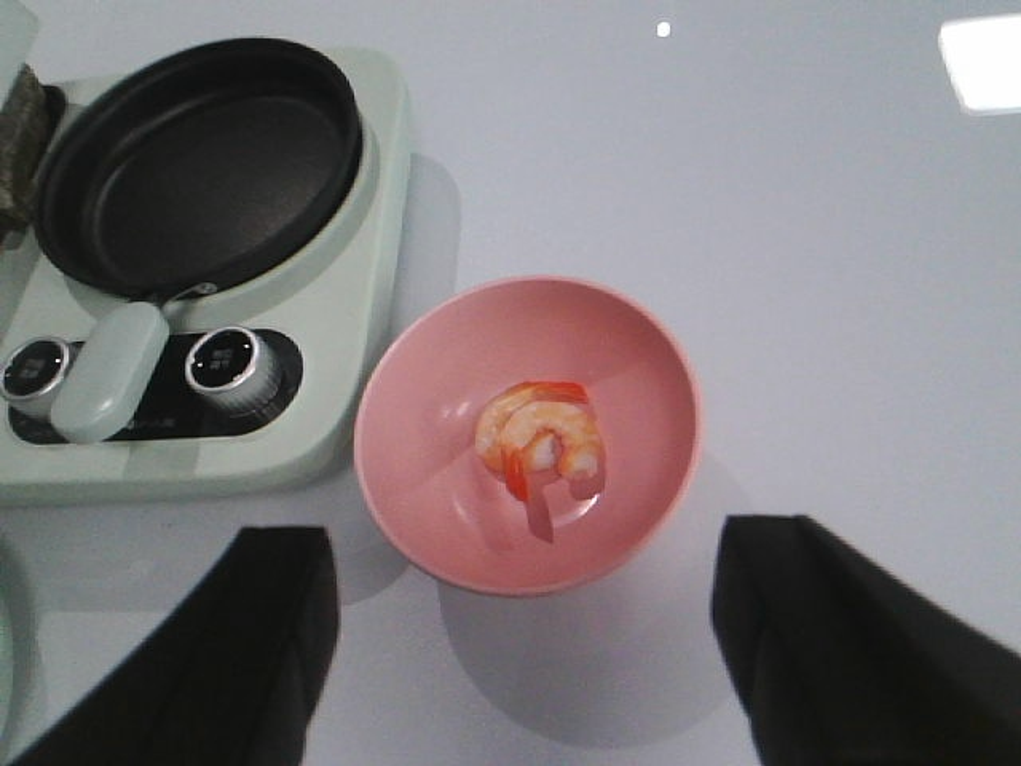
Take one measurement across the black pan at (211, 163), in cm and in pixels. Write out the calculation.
Real size ≈ 16.1 cm
Opposite edges: (43, 250), (353, 95)
Size in the image = √((353 − 43)² + (250 − 95)²) = 347 px
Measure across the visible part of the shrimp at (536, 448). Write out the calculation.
Real size ≈ 4.2 cm
Opposite edges: (502, 460), (596, 429)
Size in the image = √((596 − 502)² + (460 − 429)²) = 99 px
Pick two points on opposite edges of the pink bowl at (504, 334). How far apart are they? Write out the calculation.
Real size ≈ 13.1 cm
Opposite edges: (407, 555), (648, 313)
Size in the image = √((648 − 407)² + (555 − 313)²) = 342 px
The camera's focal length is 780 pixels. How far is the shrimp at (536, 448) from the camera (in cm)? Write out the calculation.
Depth = focal length × real size ÷ size in the image = 780 × 4.2 ÷ 99 = 33.1 cm
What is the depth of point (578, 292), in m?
0.327
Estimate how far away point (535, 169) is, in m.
0.442
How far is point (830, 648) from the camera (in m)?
0.080
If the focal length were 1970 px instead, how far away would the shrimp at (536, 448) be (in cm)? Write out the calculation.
Depth = focal length × real size ÷ size in the image = 1970 × 4.2 ÷ 99 = 83.6 cm
